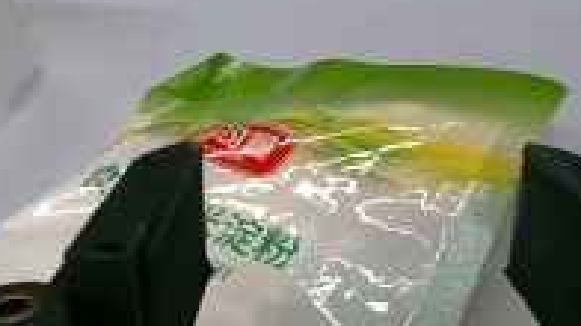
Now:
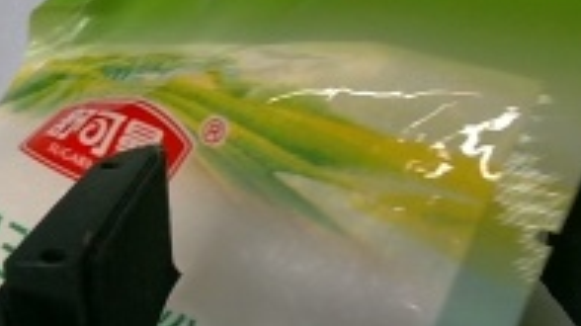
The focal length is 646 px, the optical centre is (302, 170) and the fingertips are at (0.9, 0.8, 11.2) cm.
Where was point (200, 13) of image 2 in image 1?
[276, 97]
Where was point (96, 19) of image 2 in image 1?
[187, 102]
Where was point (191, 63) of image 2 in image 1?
[287, 111]
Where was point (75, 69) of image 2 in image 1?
[186, 119]
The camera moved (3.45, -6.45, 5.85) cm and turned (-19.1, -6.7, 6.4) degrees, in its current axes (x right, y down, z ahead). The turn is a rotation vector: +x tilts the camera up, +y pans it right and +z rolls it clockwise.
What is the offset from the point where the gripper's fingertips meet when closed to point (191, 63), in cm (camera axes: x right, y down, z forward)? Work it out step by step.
Same point in image 1: (287, 111)
Lens distortion: small
Corrected for the turn = (287, 111) rotated by (19.1, 6.7, -6.4) degrees = (345, -125)
Disparity in y = -125 − 63 = -188 px
Pixels from centre = -125 − 170 = -295 px
Depth = (focal length × move down − pixels from centre × move ahead) ÷ disparity = (646 × (-6.45) − (-295) × 5.85) ÷ (-188) = (-4166.7 − (-1725.75)) ÷ (-188) = -2440.95 ÷ (-188) = 13.0 cm
Right of the camera = (x − centre x) × depth ÷ focal length = (191 − 302) × 13.0 ÷ 646 = -2.2 cm
Down from the camera = (y − centre y) × depth ÷ focal length = (63 − 170) × 13.0 ÷ 646 = -2.2 cm
Offset = (right, down, depth) − fingertips = (-2.2, -2.2, 13.0) − (0.9, 0.8, 11.2) = (-3.1, -3.0, 1.8) cm
Between the fingers? no
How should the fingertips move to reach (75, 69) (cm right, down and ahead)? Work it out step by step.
Same point in image 1: (186, 119)
Lens distortion: small
Corrected for the turn = (186, 119) rotated by (19.1, 6.7, -6.4) degrees = (239, -99)
Disparity in y = -99 − 69 = -168 px
Pixels from centre = -99 − 170 = -269 px
Depth = (focal length × move down − pixels from centre × move ahead) ÷ disparity = (646 × (-6.45) − (-269) × 5.85) ÷ (-168) = (-4166.7 − (-1573.65)) ÷ (-168) = -2593.05 ÷ (-168) = 15.4 cm
Right of the camera = (x − centre x) × depth ÷ focal length = (75 − 302) × 15.4 ÷ 646 = -5.4 cm
Down from the camera = (y − centre y) × depth ÷ focal length = (69 − 170) × 15.4 ÷ 646 = -2.4 cm
Offset = (right, down, depth) − fingertips = (-5.4, -2.4, 15.4) − (0.9, 0.8, 11.2) = (-6.3, -3.2, 4.2) cm
Between the fingers? no
